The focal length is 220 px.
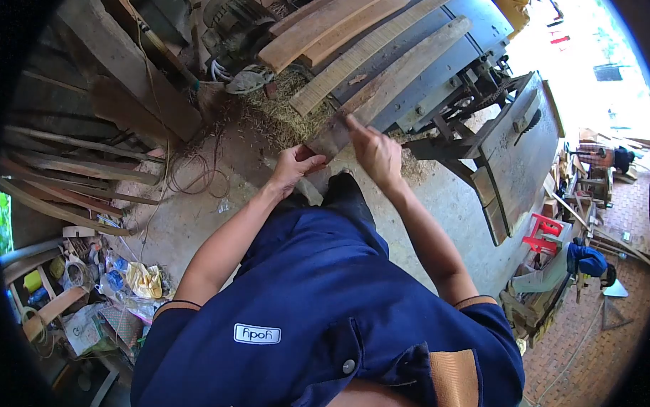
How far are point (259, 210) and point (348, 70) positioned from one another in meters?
0.36

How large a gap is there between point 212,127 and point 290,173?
1010 millimetres

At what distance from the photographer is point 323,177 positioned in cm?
124.1

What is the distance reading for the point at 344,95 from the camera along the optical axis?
1.486 feet

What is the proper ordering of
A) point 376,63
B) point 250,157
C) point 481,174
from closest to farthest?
1. point 376,63
2. point 481,174
3. point 250,157

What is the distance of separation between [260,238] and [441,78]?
612 millimetres

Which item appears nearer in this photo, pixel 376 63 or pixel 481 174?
pixel 376 63

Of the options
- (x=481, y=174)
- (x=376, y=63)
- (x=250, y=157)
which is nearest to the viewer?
(x=376, y=63)

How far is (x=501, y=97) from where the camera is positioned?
20.68 inches

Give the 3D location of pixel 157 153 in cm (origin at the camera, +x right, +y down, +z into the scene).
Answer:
(-107.2, -31.8, 107.1)

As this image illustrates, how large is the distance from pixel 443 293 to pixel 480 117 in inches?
65.46

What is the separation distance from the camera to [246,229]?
1.170ft

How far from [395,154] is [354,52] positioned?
0.27 meters

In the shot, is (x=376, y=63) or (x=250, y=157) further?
(x=250, y=157)

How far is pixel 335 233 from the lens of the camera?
14.67 inches

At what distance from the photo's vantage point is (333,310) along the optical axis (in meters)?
0.17

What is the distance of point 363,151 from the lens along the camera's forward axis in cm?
39.6

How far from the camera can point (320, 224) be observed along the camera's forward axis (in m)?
0.38

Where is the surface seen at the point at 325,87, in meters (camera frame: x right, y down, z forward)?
(0.000, -0.249, 0.428)

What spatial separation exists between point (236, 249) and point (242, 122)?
103.1 centimetres

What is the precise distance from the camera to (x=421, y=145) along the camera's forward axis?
77.3 cm

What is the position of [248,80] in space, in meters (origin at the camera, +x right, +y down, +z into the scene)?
(-0.435, -0.693, 1.044)
